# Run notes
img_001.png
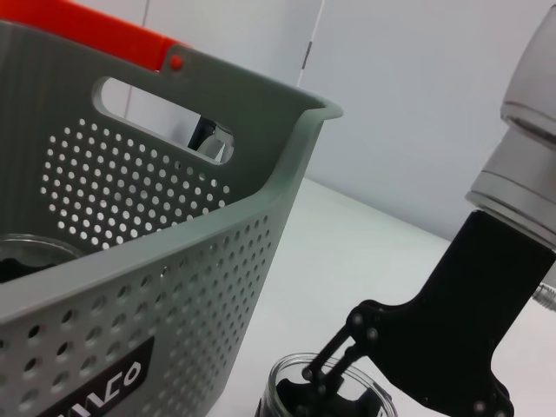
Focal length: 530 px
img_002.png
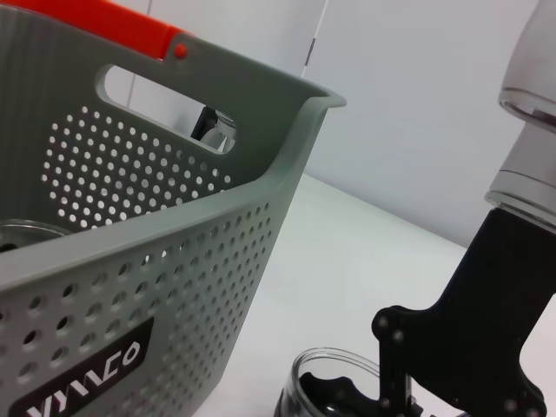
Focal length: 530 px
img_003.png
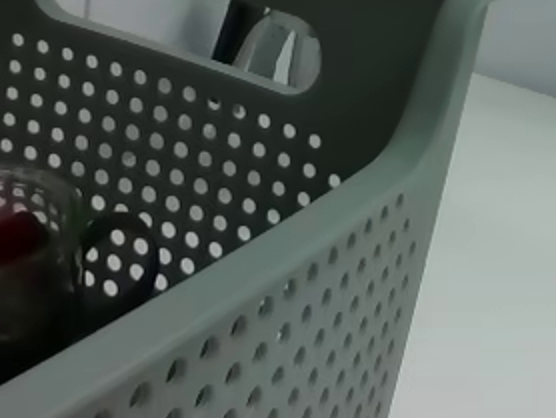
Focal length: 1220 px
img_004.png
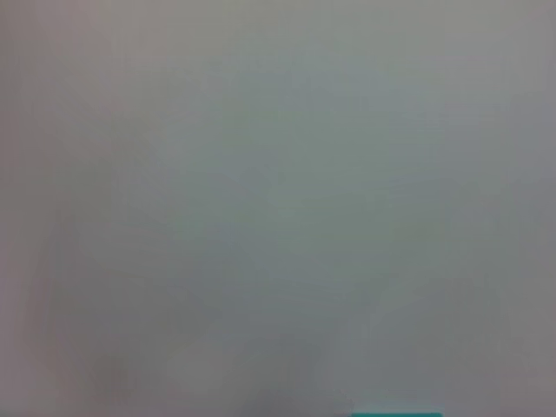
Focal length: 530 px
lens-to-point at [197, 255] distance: 0.193m
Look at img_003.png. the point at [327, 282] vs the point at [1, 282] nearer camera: the point at [327, 282]
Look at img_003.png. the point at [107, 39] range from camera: 0.423m
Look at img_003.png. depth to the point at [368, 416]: 0.340m
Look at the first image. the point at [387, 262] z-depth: 0.630m
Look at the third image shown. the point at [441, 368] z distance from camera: 0.504m
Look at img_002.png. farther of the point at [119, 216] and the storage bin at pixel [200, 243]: the point at [119, 216]
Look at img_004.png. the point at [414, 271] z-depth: 0.180m
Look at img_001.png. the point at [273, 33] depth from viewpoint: 0.709m
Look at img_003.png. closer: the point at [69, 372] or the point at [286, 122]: the point at [69, 372]
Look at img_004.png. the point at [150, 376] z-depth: 0.201m
